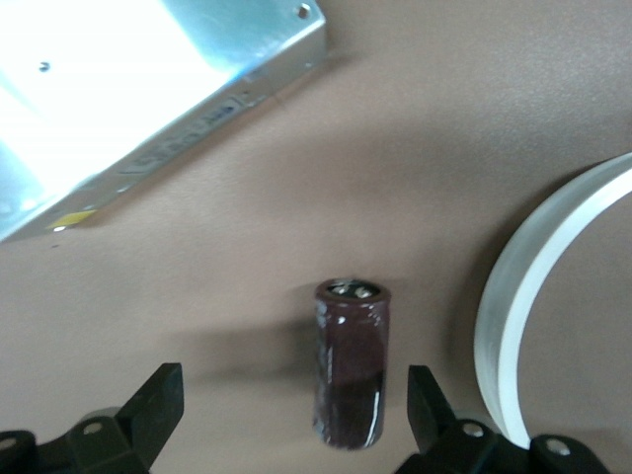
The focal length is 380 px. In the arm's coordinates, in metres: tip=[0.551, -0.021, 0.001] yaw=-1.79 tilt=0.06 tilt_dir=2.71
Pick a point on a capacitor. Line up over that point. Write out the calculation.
Capacitor: at (352, 380)
Spot straight below the gripper: (296, 375)
Gap right in the picture ≈ 0.023 m
Gap up in the picture ≈ 0.010 m
Picture right, in the arm's axes = (cos(yaw), sin(yaw)) = (cos(-1.79), sin(-1.79)) = (-0.217, -0.976)
Picture up, in the arm's axes = (-sin(yaw), cos(yaw)) = (0.976, -0.217)
Move = gap right × picture right + gap up × picture up = 0.023 × (-0.217, -0.976) + 0.010 × (0.976, -0.217) = (0.005, -0.025) m
Target = tip + move = (0.551, -0.021) + (0.005, -0.025) = (0.556, -0.046) m
Length of the move = √(0.005² + (-0.025)²) = 0.025 m
Lined up already (within 0.02 m)? 0.025 ≥ 0.02, so no
